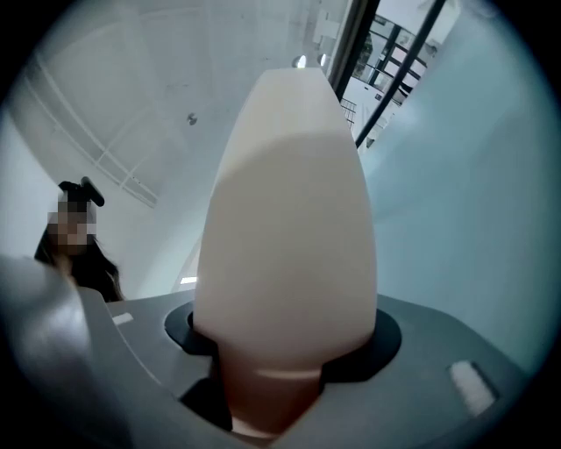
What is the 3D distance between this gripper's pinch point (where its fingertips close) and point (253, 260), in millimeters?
65

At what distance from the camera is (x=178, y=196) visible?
6.112ft

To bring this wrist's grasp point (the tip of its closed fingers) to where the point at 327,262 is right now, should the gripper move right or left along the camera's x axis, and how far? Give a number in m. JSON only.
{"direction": "right", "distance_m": 0.026}

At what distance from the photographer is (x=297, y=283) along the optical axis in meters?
0.05

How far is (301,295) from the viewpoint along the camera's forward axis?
0.05m

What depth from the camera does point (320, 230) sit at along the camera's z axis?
0.05 m

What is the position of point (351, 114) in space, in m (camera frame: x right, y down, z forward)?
(2.788, -4.167, 4.058)

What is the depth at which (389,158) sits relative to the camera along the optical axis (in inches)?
11.01

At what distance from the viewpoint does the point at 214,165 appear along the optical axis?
232.5 cm

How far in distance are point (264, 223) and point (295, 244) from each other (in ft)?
0.05

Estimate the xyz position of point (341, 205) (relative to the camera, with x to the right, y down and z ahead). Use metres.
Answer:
(0.027, -0.006, 0.057)

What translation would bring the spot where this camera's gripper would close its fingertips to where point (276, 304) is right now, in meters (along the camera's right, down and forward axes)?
(0.005, -0.019, -0.059)

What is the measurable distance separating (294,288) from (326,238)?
2.4cm

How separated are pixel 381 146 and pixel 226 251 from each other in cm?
52.0

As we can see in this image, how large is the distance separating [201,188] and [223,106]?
6.517 feet

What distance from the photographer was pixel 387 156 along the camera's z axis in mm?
294

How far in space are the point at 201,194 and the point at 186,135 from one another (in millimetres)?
1090

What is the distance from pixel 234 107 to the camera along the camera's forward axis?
2572 millimetres

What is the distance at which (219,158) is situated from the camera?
2408 mm

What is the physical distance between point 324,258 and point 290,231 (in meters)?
0.02

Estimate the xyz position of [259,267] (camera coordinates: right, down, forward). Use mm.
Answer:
(-9, 20, 52)
